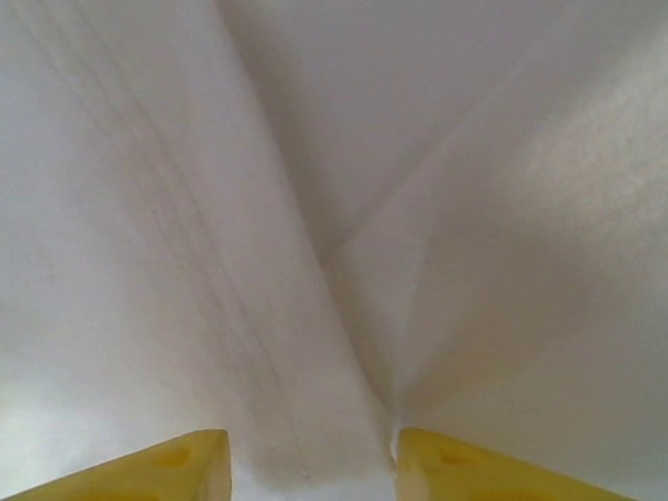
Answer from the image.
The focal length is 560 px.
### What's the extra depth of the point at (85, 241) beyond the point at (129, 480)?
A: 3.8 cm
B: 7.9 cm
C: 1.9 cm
A

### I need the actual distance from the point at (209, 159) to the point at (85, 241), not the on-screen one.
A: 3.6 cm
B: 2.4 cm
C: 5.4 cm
A

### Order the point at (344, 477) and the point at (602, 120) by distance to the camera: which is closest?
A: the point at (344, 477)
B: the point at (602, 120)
B

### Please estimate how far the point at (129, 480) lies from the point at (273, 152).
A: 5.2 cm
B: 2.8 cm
A

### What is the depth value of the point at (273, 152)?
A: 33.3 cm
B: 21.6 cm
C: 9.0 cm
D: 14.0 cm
C

